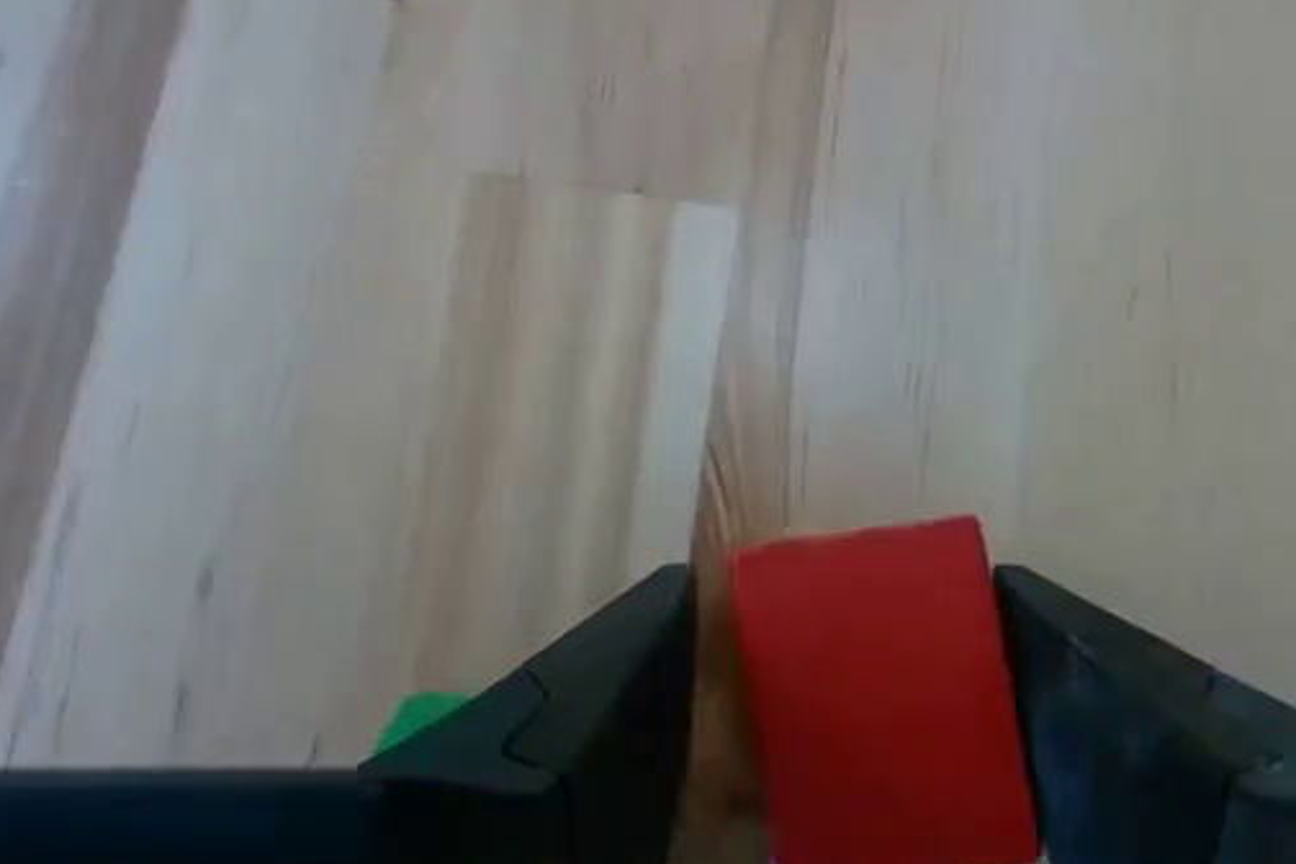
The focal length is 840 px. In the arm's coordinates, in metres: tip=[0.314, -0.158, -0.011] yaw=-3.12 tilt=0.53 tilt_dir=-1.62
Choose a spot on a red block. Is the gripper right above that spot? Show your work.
Red block: pixel (878, 700)
Where the gripper would land: (851, 608)
Gap right in the picture ~ 0.001 m
Gap up in the picture ~ -0.010 m
Picture right, in the arm's axes = (cos(yaw), sin(yaw)) = (cos(-3.12), sin(-3.12)) = (-1.000, -0.022)
Picture up, in the arm's axes = (-sin(yaw), cos(yaw)) = (0.022, -1.000)
Move = gap right * picture right + gap up * picture up = 0.001 * (-1.000, -0.022) + (-0.010) * (0.022, -1.000) = (-0.001, 0.010) m
New position = tip + move = (0.314, -0.158) + (-0.001, 0.010) = (0.313, -0.148) m
Length of the move = sqrt((-0.001)**2 + 0.010**2) = 0.010 m
Lined up (within 0.02 m)? 0.010 < 0.02, so yes
